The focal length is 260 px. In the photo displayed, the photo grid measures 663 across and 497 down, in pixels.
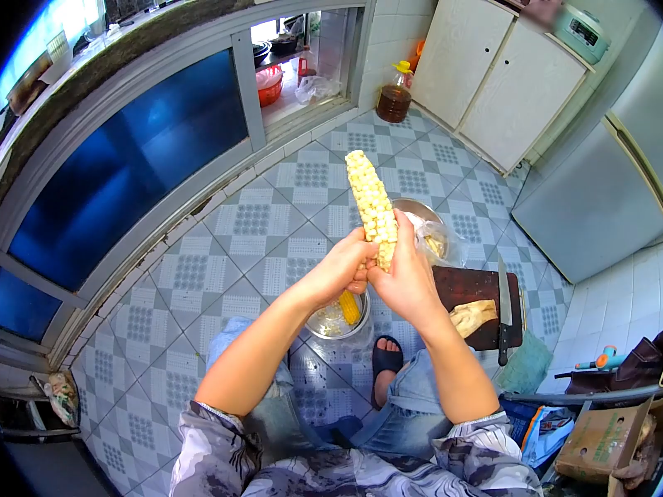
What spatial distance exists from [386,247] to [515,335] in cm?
64.9

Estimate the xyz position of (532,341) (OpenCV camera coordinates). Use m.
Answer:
(0.830, 0.386, 0.762)

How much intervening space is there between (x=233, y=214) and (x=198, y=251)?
19.4 centimetres

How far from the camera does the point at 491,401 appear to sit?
0.850ft

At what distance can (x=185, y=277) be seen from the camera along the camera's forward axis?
806 millimetres

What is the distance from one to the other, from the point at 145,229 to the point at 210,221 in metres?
0.268

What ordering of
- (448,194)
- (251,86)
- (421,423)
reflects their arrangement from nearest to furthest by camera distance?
1. (421,423)
2. (251,86)
3. (448,194)

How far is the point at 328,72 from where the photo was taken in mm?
1115

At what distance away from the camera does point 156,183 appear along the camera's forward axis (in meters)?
0.659

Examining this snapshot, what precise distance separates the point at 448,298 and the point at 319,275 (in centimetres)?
52.8

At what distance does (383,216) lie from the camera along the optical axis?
1.049 ft

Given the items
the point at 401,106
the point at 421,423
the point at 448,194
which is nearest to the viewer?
the point at 421,423

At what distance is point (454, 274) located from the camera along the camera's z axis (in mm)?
697

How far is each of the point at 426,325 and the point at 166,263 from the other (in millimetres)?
923

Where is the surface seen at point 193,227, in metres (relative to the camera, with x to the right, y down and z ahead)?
(-0.541, -0.084, 0.897)

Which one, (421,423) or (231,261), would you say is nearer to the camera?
(421,423)

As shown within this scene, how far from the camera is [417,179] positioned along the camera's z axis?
103.8 cm

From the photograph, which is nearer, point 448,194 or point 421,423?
point 421,423

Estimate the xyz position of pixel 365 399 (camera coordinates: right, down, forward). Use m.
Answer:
(0.098, 0.470, 0.691)

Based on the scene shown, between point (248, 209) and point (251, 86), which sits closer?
point (251, 86)

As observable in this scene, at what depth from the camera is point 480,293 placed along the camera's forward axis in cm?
67.5

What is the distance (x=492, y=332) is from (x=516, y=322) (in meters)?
0.122

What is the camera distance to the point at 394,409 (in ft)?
1.199
